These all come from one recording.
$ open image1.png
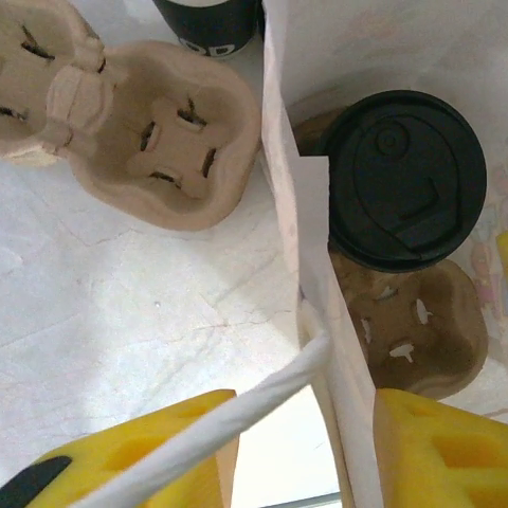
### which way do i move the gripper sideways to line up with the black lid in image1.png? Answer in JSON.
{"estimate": "right"}

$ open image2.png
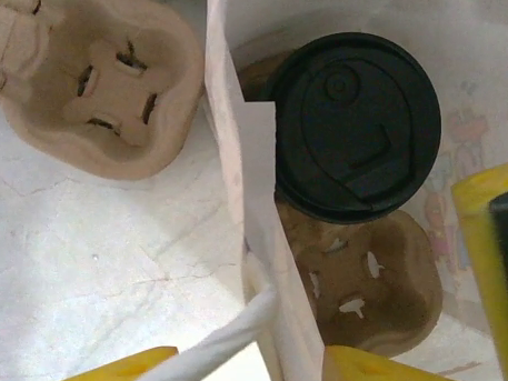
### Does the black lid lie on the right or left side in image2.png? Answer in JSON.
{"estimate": "right"}

